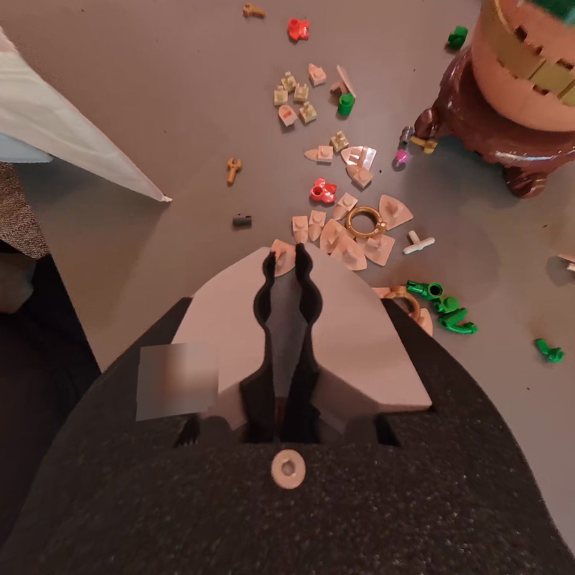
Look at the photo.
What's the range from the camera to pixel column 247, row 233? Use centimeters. Somewhere near 15.1 centimeters.
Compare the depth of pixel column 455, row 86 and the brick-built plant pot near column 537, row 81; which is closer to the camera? the brick-built plant pot near column 537, row 81
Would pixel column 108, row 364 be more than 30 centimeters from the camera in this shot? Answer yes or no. No.
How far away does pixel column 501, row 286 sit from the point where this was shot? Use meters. Around 0.141 meters.
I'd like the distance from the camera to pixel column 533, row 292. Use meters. Somewhere near 0.139 meters.
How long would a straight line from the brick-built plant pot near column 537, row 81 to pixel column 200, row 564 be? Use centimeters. Close to 16.2 centimeters.
